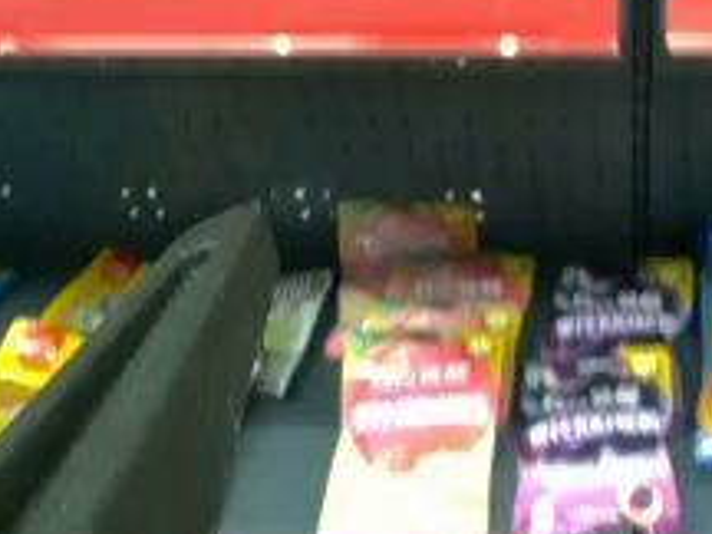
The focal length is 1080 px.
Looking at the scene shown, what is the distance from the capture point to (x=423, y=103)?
2.617 feet

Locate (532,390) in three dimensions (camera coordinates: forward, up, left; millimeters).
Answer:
(747, -88, -126)

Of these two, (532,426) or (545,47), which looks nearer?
(545,47)

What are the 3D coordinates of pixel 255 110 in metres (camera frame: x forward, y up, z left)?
(0.833, 0.115, 0.067)

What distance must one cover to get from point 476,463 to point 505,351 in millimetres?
90

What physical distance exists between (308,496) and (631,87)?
0.362 meters

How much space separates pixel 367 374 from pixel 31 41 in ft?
1.195

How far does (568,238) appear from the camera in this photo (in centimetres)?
85.9

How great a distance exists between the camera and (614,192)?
32.31 inches

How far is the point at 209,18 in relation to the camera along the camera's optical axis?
1.391 feet

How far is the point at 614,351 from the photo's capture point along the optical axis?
75.0 centimetres

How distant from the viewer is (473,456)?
701 mm

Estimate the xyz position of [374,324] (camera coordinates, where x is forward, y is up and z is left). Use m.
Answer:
(0.792, -0.042, -0.018)

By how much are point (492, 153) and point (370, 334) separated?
0.170 m

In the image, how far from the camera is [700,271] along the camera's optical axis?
0.776m

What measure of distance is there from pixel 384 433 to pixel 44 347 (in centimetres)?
27.0

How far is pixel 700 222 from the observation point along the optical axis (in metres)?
0.820

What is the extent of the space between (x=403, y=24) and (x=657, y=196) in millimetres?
467

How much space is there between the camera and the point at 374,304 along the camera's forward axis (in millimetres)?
818

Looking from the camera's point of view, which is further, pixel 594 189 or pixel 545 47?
pixel 594 189
